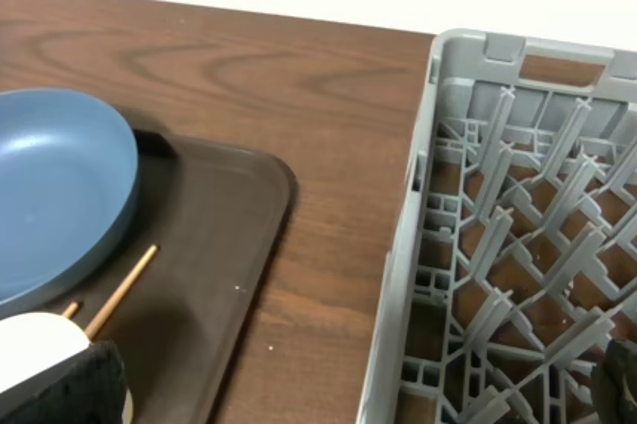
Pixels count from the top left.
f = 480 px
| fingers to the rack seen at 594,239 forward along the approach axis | 18 cm |
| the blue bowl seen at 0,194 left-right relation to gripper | left |
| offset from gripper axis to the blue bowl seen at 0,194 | 29 cm to the left, 8 cm down |
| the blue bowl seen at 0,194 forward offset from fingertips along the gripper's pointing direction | 29 cm |
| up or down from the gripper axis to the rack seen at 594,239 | down |
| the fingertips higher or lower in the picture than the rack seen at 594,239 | lower |
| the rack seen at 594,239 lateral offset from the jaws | 14 cm to the right |
